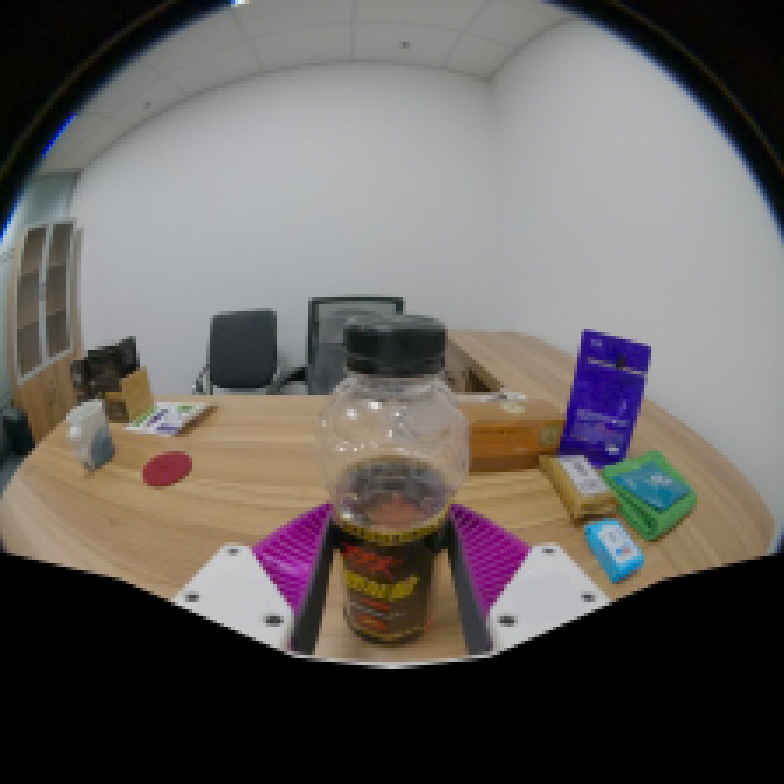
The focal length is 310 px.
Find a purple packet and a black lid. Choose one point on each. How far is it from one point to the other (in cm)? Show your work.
Purple packet: at (607, 393), depth ≈ 37.4 cm
Black lid: at (390, 348), depth ≈ 10.7 cm
Gap across the image ≈ 32.0 cm
Depth gap = 37.4 - 10.7 = 26.7 cm
Distance = √(gap across the image² + depth gap²) = √(32.0² + 26.7²) = 41.7 cm
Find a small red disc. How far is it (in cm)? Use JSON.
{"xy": [162, 467], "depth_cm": 34.9}
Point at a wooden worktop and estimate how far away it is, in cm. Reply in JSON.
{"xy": [211, 491], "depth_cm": 32.5}
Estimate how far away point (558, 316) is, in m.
1.182
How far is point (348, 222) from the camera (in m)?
1.483
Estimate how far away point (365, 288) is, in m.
1.627
